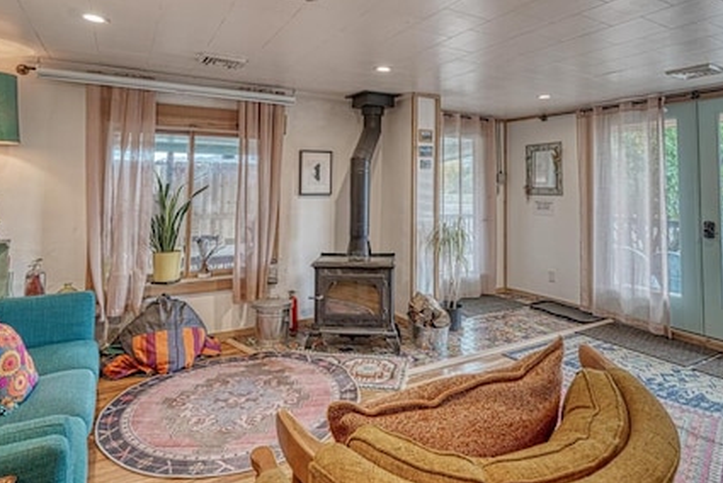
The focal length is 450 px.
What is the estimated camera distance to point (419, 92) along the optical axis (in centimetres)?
426

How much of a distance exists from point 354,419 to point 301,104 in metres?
4.05

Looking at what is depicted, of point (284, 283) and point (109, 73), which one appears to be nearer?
point (109, 73)

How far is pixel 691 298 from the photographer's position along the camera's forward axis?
161 inches

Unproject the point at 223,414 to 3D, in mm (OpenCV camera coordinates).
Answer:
(-812, 1010, 2838)

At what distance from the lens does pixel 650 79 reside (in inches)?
141

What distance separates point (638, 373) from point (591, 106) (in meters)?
2.86

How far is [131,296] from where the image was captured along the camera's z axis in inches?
152

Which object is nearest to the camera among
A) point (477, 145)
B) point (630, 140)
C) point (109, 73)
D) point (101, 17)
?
point (101, 17)

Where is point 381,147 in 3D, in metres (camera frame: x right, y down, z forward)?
(0.23, -1.05, 4.78)

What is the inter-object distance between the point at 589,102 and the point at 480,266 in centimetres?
236

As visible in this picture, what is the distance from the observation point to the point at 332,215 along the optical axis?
4.80 metres

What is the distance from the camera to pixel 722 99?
3698 millimetres

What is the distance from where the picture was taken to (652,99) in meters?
4.11

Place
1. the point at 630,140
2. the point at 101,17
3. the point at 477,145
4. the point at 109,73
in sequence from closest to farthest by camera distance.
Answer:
1. the point at 101,17
2. the point at 109,73
3. the point at 630,140
4. the point at 477,145

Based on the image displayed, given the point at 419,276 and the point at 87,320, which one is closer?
the point at 87,320

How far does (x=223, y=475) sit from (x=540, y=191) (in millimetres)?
4708

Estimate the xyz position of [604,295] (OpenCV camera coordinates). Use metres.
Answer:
(2.67, 0.57, 4.83)

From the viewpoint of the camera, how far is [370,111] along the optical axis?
4432mm

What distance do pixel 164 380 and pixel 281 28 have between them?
2.53m

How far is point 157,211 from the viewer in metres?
3.97

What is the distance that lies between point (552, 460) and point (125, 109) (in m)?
4.03

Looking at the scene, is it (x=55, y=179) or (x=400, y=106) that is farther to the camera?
(x=400, y=106)
